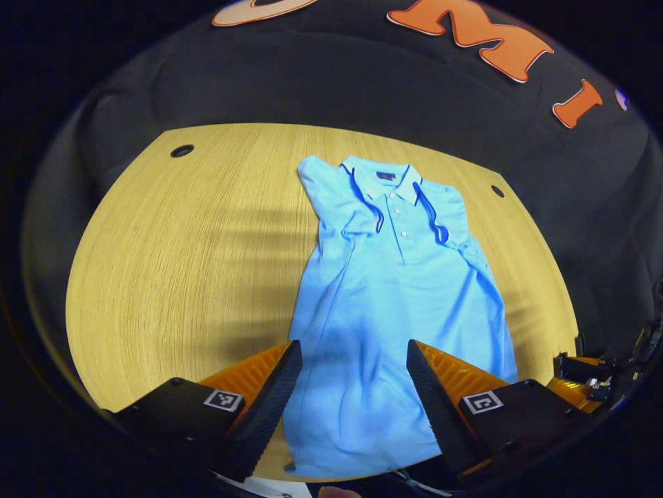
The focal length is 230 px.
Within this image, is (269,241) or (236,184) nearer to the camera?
(269,241)

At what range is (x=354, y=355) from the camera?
21.4cm

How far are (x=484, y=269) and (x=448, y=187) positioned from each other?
0.759ft

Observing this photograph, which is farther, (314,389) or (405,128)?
(405,128)

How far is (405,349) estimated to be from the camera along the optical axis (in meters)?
0.22

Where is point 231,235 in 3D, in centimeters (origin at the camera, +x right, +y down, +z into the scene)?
(-13.5, -2.1, 27.4)

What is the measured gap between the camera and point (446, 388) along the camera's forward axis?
0.247ft

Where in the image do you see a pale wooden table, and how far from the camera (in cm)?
[190,263], 24.0 cm

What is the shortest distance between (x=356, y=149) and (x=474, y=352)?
50.2 centimetres

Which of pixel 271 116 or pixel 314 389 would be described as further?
pixel 271 116

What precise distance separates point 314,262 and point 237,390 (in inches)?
7.88

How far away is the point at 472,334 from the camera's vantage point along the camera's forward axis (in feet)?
0.79

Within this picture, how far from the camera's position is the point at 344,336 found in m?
0.23

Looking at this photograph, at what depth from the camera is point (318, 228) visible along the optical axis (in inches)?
12.04

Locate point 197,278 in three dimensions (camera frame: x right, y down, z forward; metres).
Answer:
(-0.164, 0.038, 0.232)

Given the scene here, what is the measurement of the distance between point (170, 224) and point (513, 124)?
2.702 ft

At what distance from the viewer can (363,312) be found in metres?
0.24

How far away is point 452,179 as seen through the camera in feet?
1.56

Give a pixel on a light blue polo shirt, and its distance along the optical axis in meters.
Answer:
(389, 290), 0.266 meters
